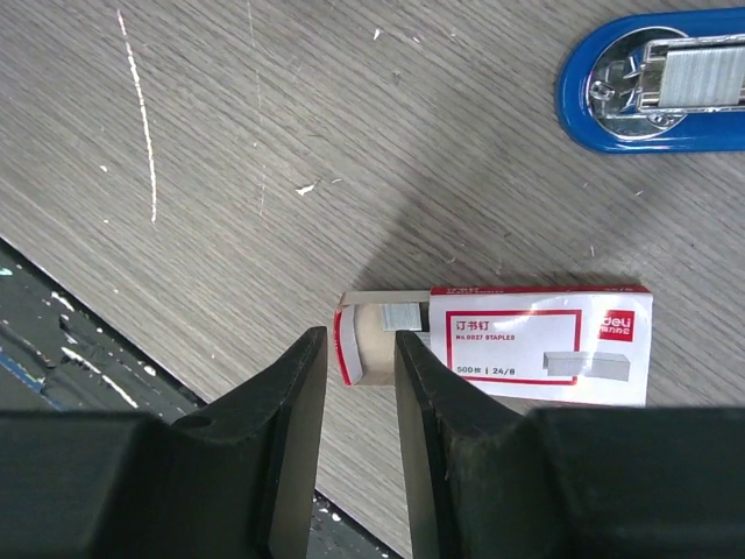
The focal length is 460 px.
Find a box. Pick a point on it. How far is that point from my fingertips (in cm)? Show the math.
Where the fingertips would meet: at (359, 339), depth ~ 14.9 cm
Box: at (560, 344), depth ~ 14.7 cm
Ahead = object depth - fingertip depth = 14.7 - 14.9 = -0.2 cm
Right of the fingertips ~ 6.5 cm
Down from the fingertips ~ 0.1 cm
Distance = sqrt(ahead**2 + right**2 + down**2) = sqrt((-0.2)**2 + 6.5**2 + 0.1**2) = 6.5 cm
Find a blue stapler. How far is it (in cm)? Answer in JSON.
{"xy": [650, 84], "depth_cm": 10.6}
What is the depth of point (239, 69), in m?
0.165
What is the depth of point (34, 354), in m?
0.241
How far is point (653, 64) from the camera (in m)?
0.106
